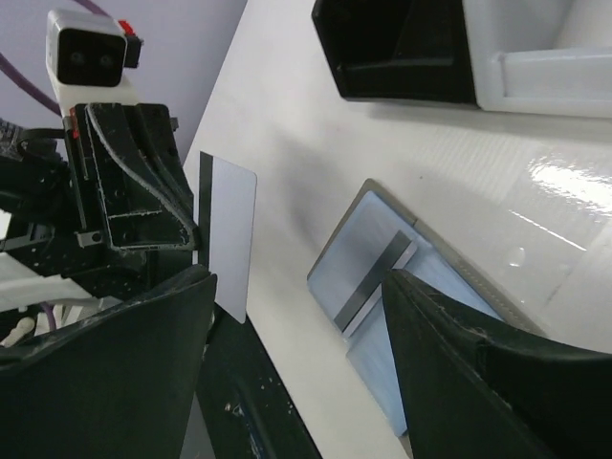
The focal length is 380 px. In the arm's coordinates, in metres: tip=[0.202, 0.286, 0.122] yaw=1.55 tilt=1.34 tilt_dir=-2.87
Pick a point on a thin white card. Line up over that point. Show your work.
Thin white card: pixel (230, 238)
Going straight down, the gripper lands at: (455, 299)
Error right in the image: about -0.055 m
Error up in the image: about 0.027 m
Image right, in the arm's axes = (cos(yaw), sin(yaw)) = (cos(1.55), sin(1.55)) = (0.021, 1.000)
Image up, in the arm's axes = (-sin(yaw), cos(yaw)) = (-1.000, 0.021)
Move = error right * image right + error up * image up = -0.055 * (0.021, 1.000) + 0.027 * (-1.000, 0.021) = (-0.028, -0.054) m
New position = tip + move = (0.202, 0.286) + (-0.028, -0.054) = (0.174, 0.232) m
Length of the move = sqrt((-0.028)^2 + (-0.054)^2) = 0.061 m
Lined up to begin with (within 0.02 m)? 0.061 >= 0.02, so no
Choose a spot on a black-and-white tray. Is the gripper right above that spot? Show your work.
Black-and-white tray: pixel (535, 67)
Going straight down, the gripper lands at: (455, 299)
Error right in the image: about 0.077 m
Error up in the image: about 0.091 m
Image right, in the arm's axes = (cos(yaw), sin(yaw)) = (cos(1.55), sin(1.55)) = (0.021, 1.000)
Image up, in the arm's axes = (-sin(yaw), cos(yaw)) = (-1.000, 0.021)
Move = error right * image right + error up * image up = 0.077 * (0.021, 1.000) + 0.091 * (-1.000, 0.021) = (-0.089, 0.079) m
New position = tip + move = (0.202, 0.286) + (-0.089, 0.079) = (0.113, 0.365) m
Length of the move = sqrt((-0.089)^2 + 0.079^2) = 0.119 m
Lined up (within 0.02 m)? 0.119 >= 0.02, so no
